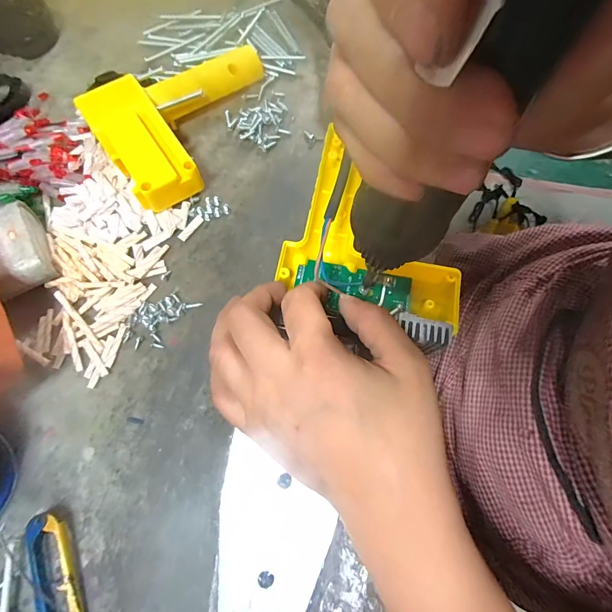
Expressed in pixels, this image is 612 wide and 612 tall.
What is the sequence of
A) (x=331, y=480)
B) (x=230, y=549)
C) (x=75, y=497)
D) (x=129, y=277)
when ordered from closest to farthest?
1. (x=331, y=480)
2. (x=230, y=549)
3. (x=75, y=497)
4. (x=129, y=277)

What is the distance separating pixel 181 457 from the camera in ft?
0.71

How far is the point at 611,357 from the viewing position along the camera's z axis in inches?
7.69

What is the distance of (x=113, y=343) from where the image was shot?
239 mm

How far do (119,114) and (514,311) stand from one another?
380 mm

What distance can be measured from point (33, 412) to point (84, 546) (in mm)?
90

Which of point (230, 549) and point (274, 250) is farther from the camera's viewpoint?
point (274, 250)

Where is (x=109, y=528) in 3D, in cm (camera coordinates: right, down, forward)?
(-11.5, 13.0, 20.5)

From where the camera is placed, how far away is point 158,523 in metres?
0.20

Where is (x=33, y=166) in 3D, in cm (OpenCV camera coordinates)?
(-21.3, -10.8, 27.3)

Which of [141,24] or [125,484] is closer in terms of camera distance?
[125,484]

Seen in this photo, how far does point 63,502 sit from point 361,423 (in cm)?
19.2

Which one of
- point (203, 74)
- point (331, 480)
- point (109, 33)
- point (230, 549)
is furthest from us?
point (109, 33)

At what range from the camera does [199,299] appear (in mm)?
249

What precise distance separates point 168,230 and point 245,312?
0.431ft

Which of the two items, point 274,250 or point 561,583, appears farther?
point 561,583

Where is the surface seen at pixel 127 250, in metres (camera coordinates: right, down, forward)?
(-0.132, -0.041, 0.260)

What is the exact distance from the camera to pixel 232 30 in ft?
1.11

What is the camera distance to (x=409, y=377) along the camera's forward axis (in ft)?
0.52

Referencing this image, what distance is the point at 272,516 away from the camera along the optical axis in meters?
0.20

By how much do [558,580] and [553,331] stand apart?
217mm

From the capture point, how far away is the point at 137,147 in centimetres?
26.0

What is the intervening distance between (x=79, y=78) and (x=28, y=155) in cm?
10.6
